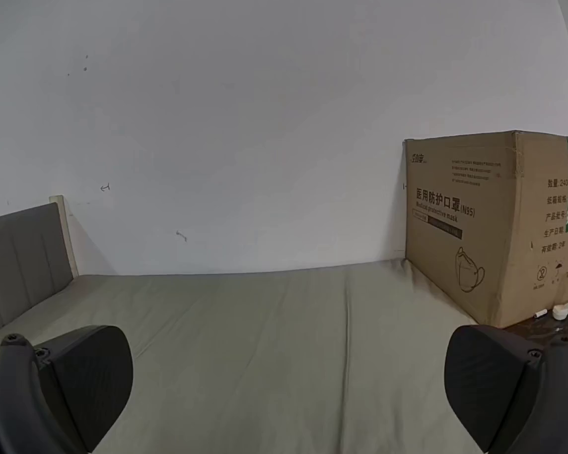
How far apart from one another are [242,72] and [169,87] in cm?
30.1

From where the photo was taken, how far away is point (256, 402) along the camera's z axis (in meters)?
0.481

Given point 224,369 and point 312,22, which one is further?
point 312,22

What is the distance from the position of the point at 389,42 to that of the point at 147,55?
100.3cm

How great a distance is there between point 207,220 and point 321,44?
0.835 meters

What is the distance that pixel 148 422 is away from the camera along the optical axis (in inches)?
16.14

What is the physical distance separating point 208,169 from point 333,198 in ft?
1.653

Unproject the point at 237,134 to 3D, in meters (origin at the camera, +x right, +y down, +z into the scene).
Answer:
(-0.180, -0.349, 1.023)

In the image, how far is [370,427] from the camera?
0.398 meters

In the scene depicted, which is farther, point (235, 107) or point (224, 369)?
point (235, 107)

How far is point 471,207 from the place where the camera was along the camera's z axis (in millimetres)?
663

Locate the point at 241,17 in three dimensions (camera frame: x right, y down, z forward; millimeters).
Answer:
(-172, -821, 897)

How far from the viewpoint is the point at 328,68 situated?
0.962 m

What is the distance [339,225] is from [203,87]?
0.773m

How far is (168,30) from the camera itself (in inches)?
35.39

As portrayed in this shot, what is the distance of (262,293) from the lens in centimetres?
95.0

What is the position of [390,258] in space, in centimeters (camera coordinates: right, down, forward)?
(45.9, 14.3, 116.2)

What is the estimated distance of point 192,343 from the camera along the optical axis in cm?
67.4

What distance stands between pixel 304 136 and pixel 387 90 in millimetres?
392

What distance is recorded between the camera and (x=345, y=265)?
1.133 metres
